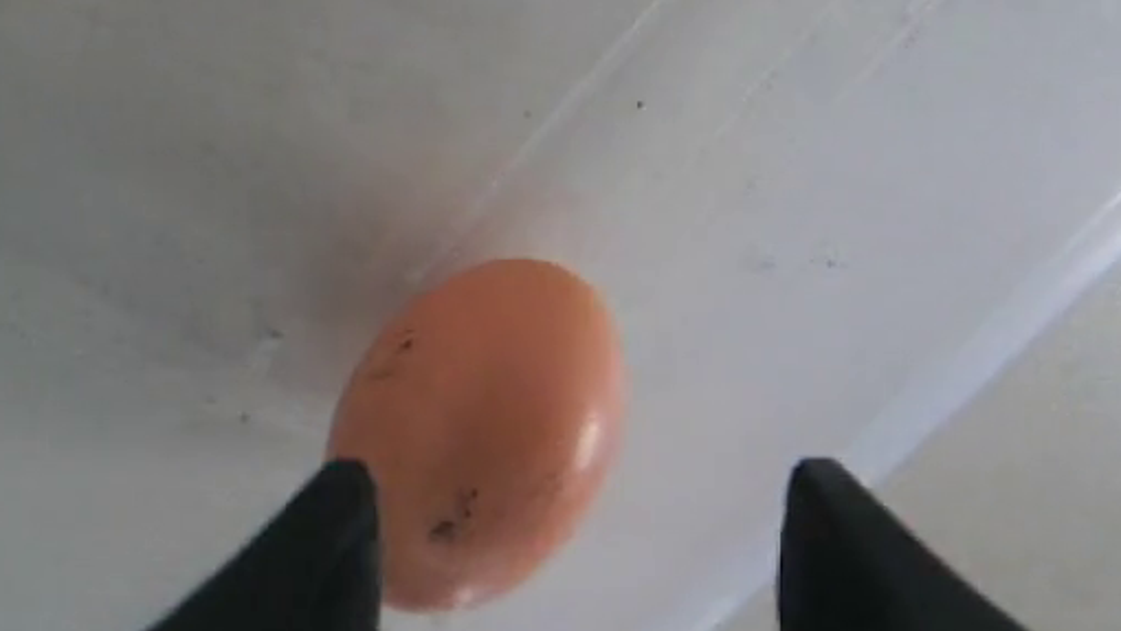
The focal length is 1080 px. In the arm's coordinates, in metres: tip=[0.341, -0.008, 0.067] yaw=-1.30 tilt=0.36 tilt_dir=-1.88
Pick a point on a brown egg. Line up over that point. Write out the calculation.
Brown egg: at (482, 403)
Spot straight below the gripper: (489, 291)
Gap right in the image: about -0.005 m
Gap up in the image: about -0.010 m
Image right, in the arm's axes = (cos(yaw), sin(yaw)) = (cos(-1.30), sin(-1.30)) = (0.267, -0.964)
Image up, in the arm's axes = (-sin(yaw), cos(yaw)) = (0.964, 0.267)
Move = gap right * image right + gap up * image up = -0.005 * (0.267, -0.964) + (-0.010) * (0.964, 0.267) = (-0.011, 0.002) m
New position = tip + move = (0.341, -0.008) + (-0.011, 0.002) = (0.330, -0.006) m
Distance to move = sqrt((-0.011)^2 + 0.002^2) = 0.011 m
Already lined up (within 0.02 m)? 0.011 < 0.02, so yes
